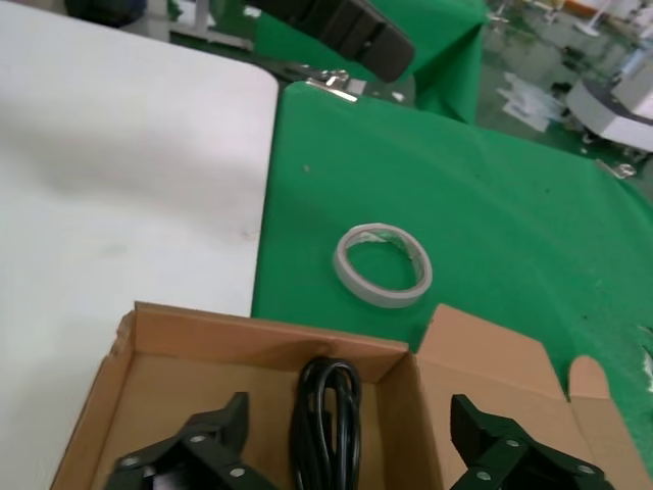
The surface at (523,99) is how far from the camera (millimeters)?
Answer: Looking through the camera, the surface at (523,99) is about 2798 mm away.
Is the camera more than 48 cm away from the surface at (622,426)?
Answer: no
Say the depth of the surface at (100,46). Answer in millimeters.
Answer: The estimated depth of the surface at (100,46) from the camera is 490 mm.
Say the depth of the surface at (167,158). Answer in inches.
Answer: The range from the camera to the surface at (167,158) is 15.5 in.
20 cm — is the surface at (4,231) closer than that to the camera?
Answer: no
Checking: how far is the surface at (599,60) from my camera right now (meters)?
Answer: The camera is separated from the surface at (599,60) by 4.139 m.
